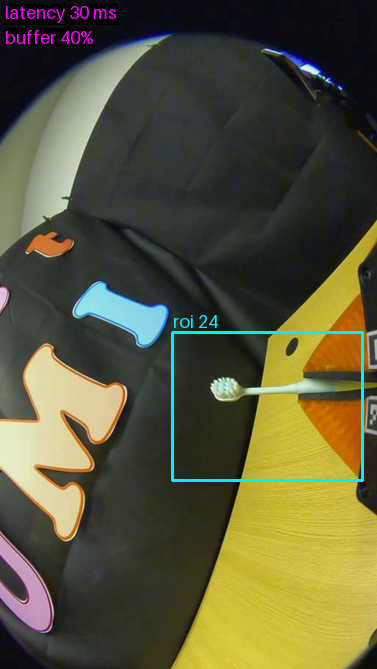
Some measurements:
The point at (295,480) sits 0.286 m from the camera.
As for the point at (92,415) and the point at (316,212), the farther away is the point at (316,212).
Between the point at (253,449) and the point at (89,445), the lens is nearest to the point at (89,445).
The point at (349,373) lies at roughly 0.079 m from the camera.
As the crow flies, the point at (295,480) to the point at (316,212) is 0.745 m.
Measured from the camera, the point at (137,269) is 0.714 m away.
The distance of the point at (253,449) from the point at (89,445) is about 0.413 m.
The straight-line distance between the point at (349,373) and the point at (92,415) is 0.486 m.
